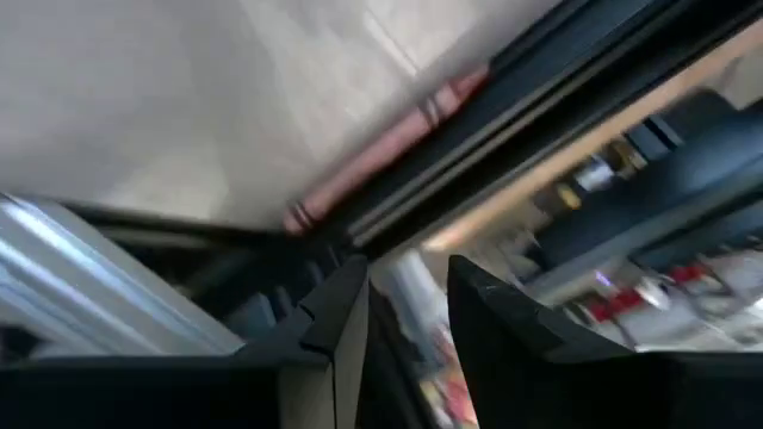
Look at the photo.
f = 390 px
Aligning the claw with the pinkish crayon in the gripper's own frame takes 0.8 centimetres left and 3.1 centimetres up.
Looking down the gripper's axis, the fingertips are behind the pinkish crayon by 4.1 centimetres.
